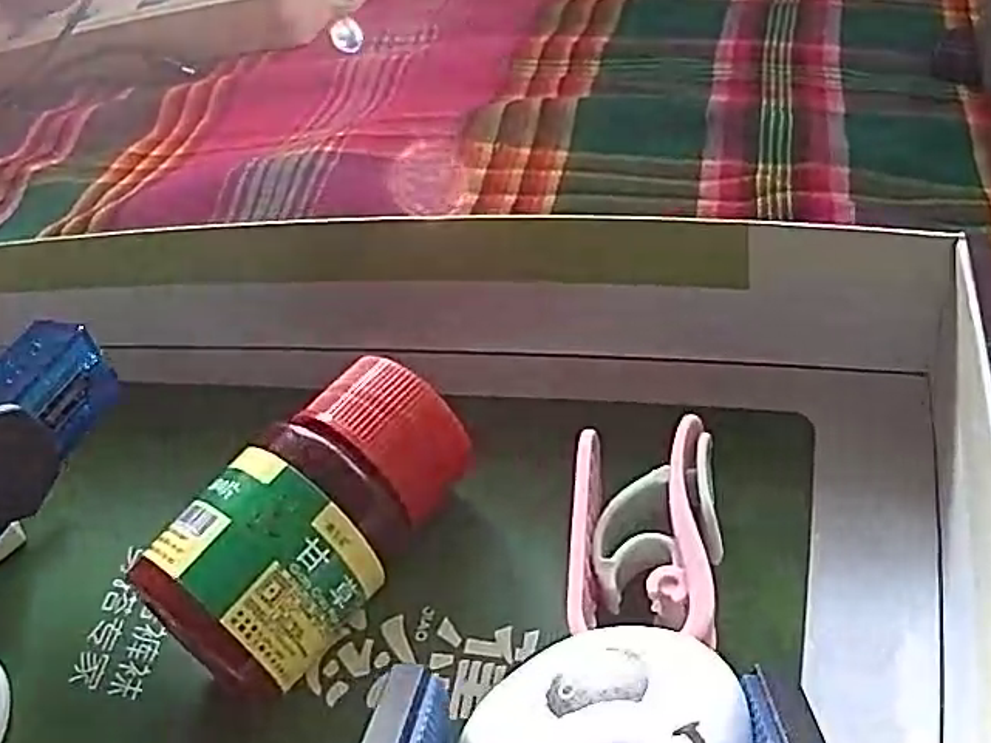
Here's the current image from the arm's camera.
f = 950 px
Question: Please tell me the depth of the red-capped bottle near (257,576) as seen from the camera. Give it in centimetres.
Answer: Depth: 13.2cm.

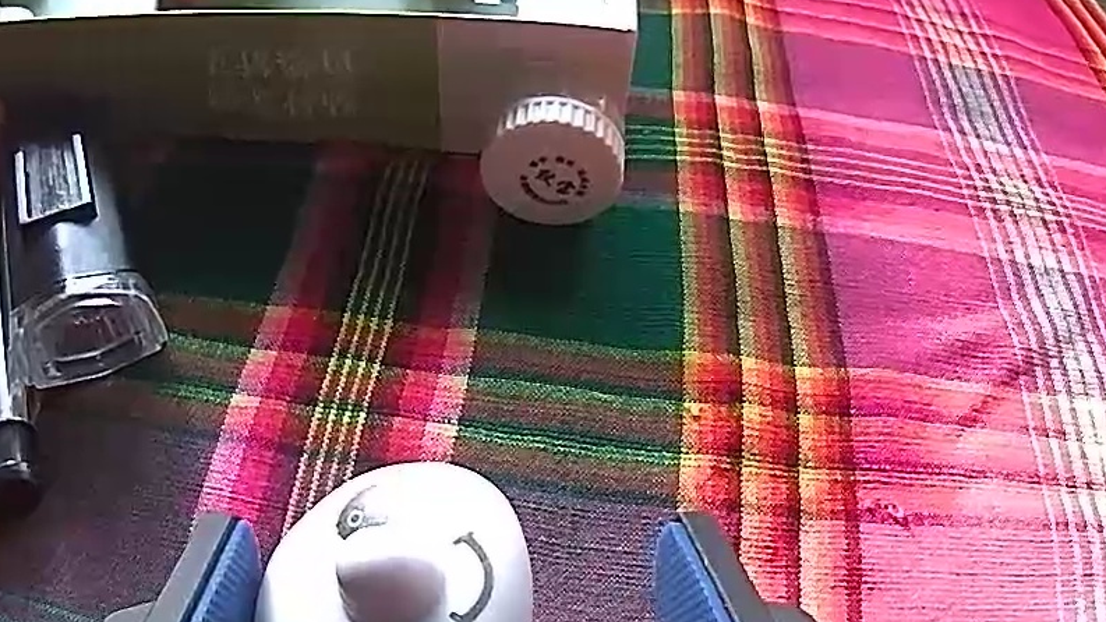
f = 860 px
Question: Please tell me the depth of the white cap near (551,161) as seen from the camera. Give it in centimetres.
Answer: Depth: 15.5cm.

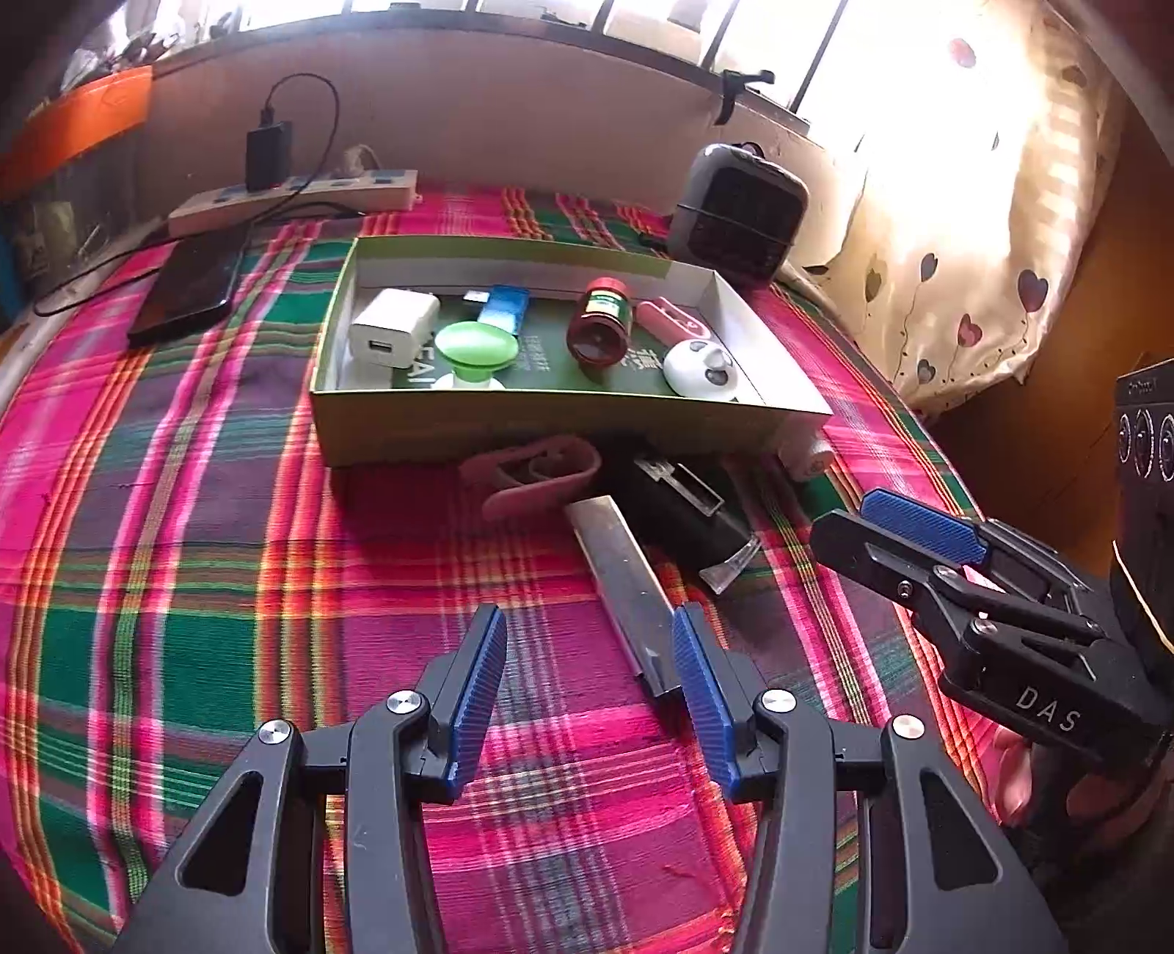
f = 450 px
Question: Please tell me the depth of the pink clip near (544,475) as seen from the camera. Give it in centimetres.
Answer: Depth: 16.5cm.

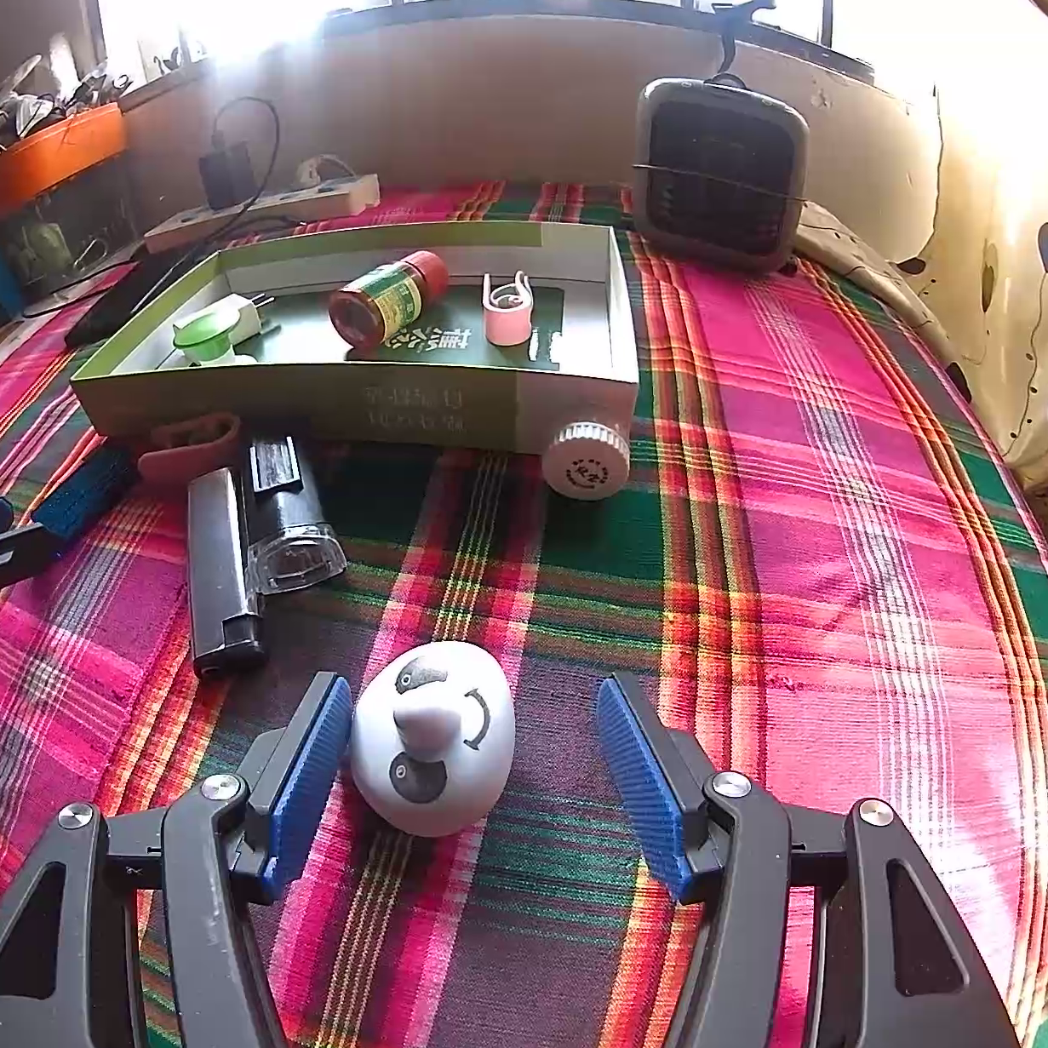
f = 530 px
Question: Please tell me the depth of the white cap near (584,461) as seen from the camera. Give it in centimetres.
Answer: Depth: 15.2cm.

